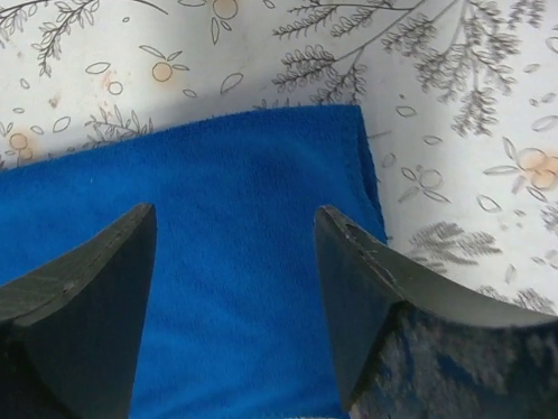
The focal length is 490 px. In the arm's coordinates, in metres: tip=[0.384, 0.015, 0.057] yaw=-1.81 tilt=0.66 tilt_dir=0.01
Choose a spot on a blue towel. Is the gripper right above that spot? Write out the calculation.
Blue towel: at (236, 173)
Going straight down, the gripper lands at: (259, 166)
Offset right in the picture ≈ -0.010 m
Offset up in the picture ≈ -0.004 m
Picture right, in the arm's axes = (cos(yaw), sin(yaw)) = (cos(-1.81), sin(-1.81)) = (-0.237, -0.972)
Picture up, in the arm's axes = (-sin(yaw), cos(yaw)) = (0.972, -0.237)
Move = offset right * picture right + offset up * picture up = -0.010 * (-0.237, -0.972) + (-0.004) * (0.972, -0.237) = (-0.002, 0.011) m
Goal = tip + move = (0.384, 0.015) + (-0.002, 0.011) = (0.382, 0.026) m
Length of the move = sqrt((-0.002)^2 + 0.011^2) = 0.011 m
Lined up (within 0.02 m)? 0.011 < 0.02, so yes
